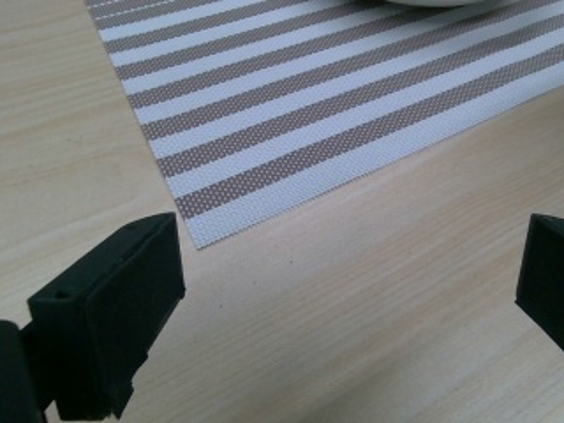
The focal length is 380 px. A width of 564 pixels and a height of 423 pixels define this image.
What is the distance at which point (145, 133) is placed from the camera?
0.601 ft

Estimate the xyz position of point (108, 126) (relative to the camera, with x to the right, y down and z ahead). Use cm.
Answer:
(-8.1, -4.0, 18.6)

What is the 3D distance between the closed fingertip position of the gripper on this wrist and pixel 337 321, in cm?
4.1

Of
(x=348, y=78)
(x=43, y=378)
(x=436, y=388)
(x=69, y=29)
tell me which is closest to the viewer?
(x=43, y=378)

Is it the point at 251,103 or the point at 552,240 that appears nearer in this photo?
the point at 552,240

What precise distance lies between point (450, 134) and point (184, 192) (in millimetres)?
128

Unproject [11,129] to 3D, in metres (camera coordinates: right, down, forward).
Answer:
(-0.123, -0.038, 0.185)

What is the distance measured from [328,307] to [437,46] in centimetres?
16.9

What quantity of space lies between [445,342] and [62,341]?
11.9 centimetres

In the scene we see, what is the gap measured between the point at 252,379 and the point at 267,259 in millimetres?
43

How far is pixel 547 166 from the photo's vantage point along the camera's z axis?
0.564 feet

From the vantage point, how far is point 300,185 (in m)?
0.167

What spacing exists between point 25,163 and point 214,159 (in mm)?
81

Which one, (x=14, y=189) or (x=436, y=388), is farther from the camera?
(x=14, y=189)

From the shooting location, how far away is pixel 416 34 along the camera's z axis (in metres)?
0.221

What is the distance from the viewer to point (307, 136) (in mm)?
181

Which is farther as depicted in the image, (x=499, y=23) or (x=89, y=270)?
(x=499, y=23)

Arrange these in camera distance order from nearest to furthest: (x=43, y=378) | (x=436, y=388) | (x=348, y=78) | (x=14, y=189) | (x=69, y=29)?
(x=43, y=378), (x=436, y=388), (x=14, y=189), (x=348, y=78), (x=69, y=29)

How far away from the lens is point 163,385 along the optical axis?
129 mm

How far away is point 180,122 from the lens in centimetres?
18.6

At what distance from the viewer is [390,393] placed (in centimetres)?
12.5

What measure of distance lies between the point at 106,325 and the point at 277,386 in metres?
0.077

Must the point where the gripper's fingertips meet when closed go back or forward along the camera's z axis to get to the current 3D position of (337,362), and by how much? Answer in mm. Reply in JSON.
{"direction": "forward", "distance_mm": 18}

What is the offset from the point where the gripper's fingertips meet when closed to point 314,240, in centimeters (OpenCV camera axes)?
(-0.6, 0.4, 4.2)

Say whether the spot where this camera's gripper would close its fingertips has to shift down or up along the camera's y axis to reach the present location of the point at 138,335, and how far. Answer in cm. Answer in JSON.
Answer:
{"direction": "down", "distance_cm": 1.7}

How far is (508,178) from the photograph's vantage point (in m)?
0.168

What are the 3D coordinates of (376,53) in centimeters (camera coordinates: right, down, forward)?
(5.4, -8.9, 21.2)
